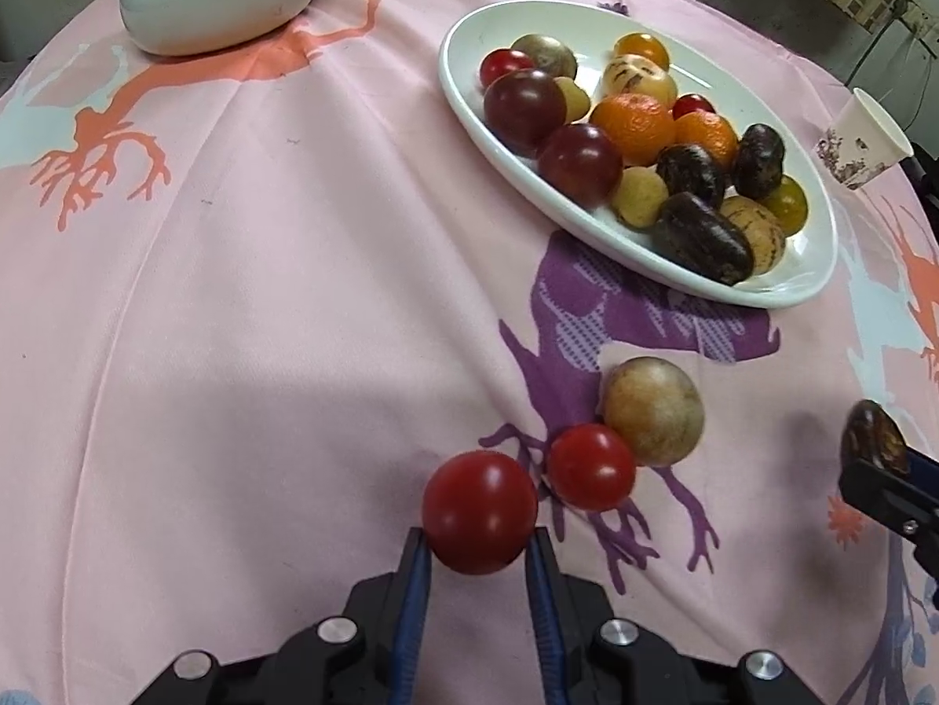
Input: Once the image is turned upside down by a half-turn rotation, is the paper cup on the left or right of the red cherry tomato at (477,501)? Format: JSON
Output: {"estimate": "left"}
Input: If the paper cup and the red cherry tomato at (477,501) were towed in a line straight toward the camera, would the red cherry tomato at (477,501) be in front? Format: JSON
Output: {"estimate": "yes"}
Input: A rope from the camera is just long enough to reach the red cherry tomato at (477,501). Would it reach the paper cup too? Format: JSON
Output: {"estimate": "no"}
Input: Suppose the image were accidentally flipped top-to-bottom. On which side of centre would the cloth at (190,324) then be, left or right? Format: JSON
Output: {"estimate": "left"}
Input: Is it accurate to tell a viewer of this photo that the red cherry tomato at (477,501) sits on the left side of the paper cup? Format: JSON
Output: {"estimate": "yes"}
